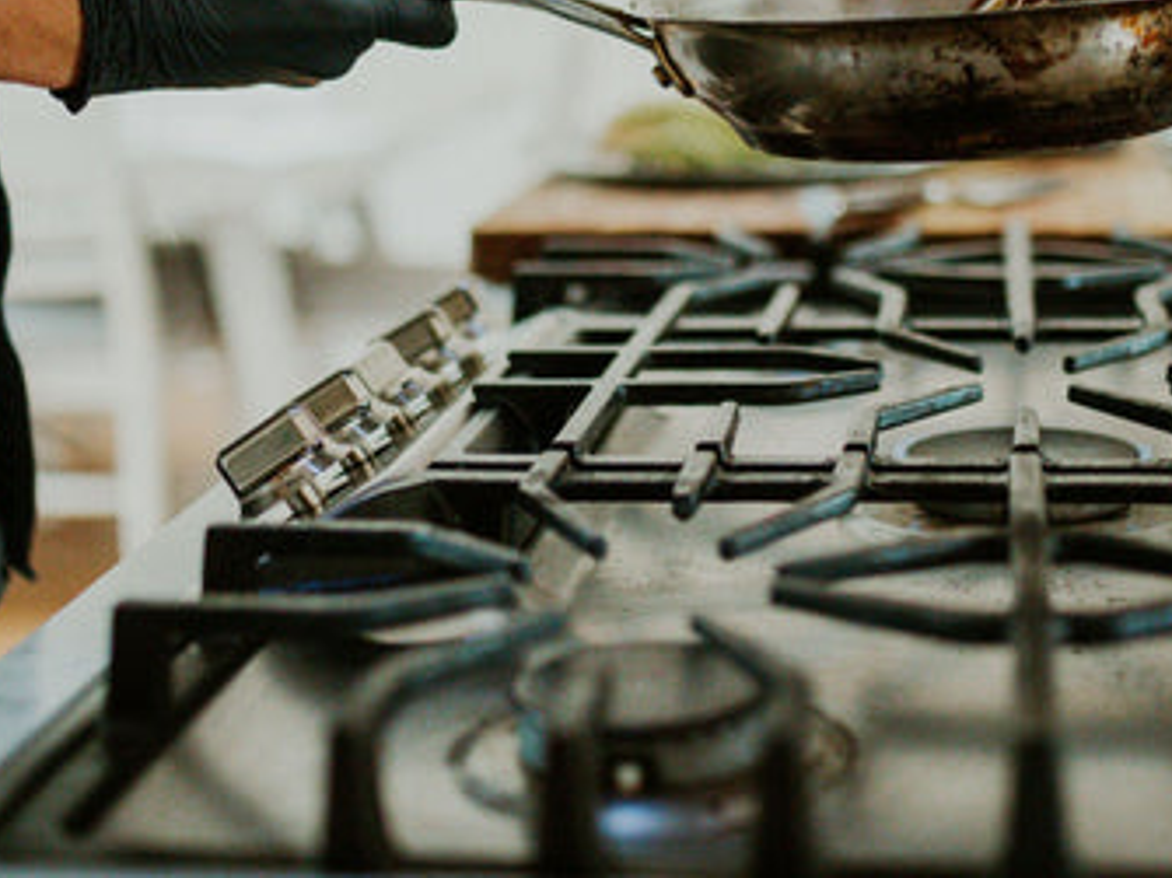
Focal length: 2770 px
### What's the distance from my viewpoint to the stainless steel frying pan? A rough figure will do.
1155 millimetres

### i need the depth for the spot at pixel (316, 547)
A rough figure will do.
1013 millimetres

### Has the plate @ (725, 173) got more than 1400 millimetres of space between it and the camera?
yes

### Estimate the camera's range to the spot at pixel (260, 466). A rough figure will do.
1072 millimetres

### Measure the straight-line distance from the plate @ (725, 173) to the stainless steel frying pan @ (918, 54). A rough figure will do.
604 millimetres

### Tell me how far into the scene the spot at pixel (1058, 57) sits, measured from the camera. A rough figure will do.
1154 millimetres

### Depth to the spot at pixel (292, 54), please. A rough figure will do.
1247 millimetres

